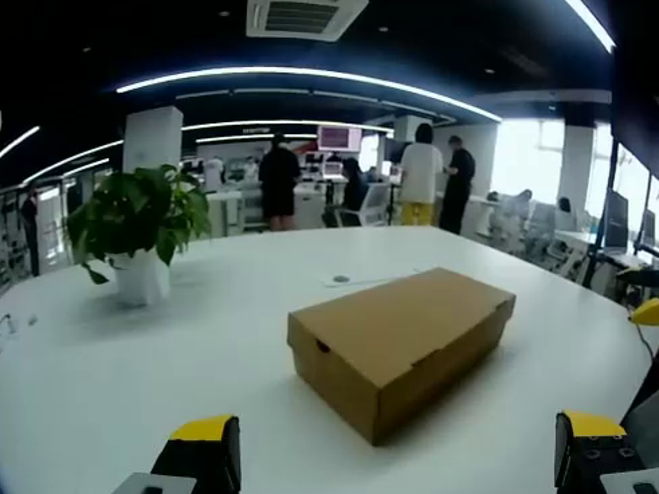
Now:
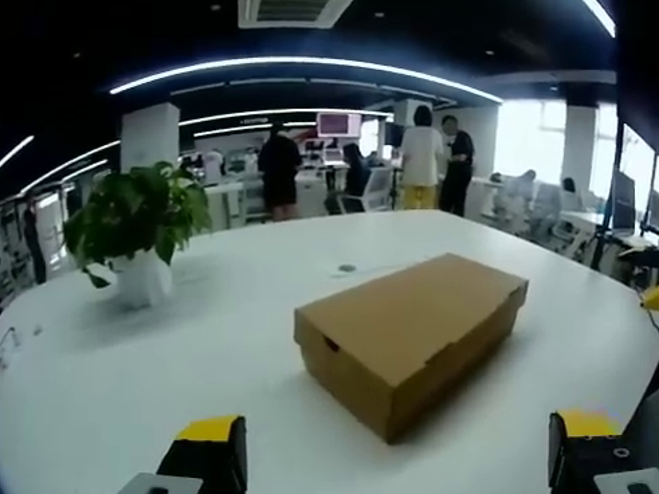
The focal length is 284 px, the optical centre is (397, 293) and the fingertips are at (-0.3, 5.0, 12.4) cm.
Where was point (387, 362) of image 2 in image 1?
[375, 364]
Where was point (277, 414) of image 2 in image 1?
[268, 415]
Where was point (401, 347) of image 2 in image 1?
[390, 350]
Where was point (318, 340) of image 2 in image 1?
[310, 343]
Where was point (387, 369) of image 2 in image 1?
[374, 371]
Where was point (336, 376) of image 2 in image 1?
[325, 378]
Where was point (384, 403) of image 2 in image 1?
[370, 404]
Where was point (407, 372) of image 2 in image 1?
[393, 374]
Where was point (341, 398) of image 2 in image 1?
[330, 400]
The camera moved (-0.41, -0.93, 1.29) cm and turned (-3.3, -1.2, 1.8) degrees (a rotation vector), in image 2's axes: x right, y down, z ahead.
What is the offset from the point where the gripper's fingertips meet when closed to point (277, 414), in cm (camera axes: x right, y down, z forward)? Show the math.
Match in image 1: (268, 415)
Lens distortion: too large to triangulate
Depth by eye ≈ 27.3 cm
Right of the camera ≈ -13.3 cm
Down from the camera ≈ 13.3 cm
From the fingertips = (right, down, depth) - fingertips = (-13.3, 13.3, 27.3) - (-0.3, 5.0, 12.4) = (-13.0, 8.3, 14.9) cm
Would the fingertips close on that exact spot? no
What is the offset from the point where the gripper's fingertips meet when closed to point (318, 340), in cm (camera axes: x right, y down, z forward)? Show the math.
Match in image 1: (310, 343)
Lens distortion: small
With the camera's turn undone = (310, 343) rotated by (3.3, 1.2, -1.8) degrees = (319, 329)
Disparity in y = 329 - 340 = -11 px
Pixels from centre = 329 - 293 = 36 px
Depth = (focal length · move down - pixels from centre · move ahead) / disparity = (284 · (-0.93) - 36 · 1.29) / (-11) = (-264.12 - 46.44) / (-11) = -310.56 / (-11) = 28.2 cm
Right of the camera ≈ -8.2 cm
Down from the camera ≈ 4.8 cm
From the fingertips = (right, down, depth) - fingertips = (-8.2, 4.8, 28.2) - (-0.3, 5.0, 12.4) = (-7.9, -0.2, 15.8) cm
Would the fingertips close on that exact spot? no
